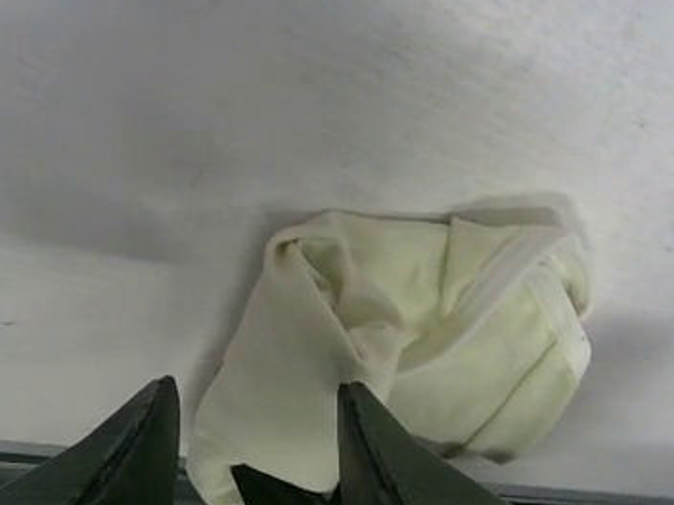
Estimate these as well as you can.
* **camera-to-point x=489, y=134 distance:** 6.8 in.
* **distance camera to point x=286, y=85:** 5.8 in.
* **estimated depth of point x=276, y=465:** 7.5 in.
